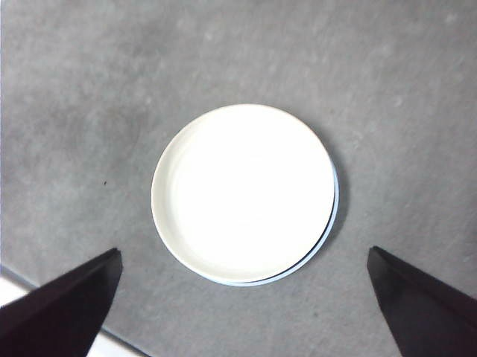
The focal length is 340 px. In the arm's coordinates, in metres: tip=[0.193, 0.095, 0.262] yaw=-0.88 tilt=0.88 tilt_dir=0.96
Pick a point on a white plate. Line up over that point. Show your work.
White plate: pixel (242, 193)
Spot straight below the gripper: (319, 313)
Error right in the image ≈ -0.076 m
Error up in the image ≈ 0.132 m
Image right, in the arm's axes = (cos(yaw), sin(yaw)) = (cos(-0.88), sin(-0.88)) = (0.637, -0.771)
Image up, in the arm's axes = (-sin(yaw), cos(yaw)) = (0.771, 0.637)
Move = error right · image right + error up · image up = -0.076 · (0.637, -0.771) + 0.132 · (0.771, 0.637) = (0.053, 0.143) m
New position = tip + move = (0.193, 0.095) + (0.053, 0.143) = (0.246, 0.238) m
Length of the move = √(0.053² + 0.143²) = 0.153 m
Lined up already (within 0.02 m)? 0.153 ≥ 0.02, so no
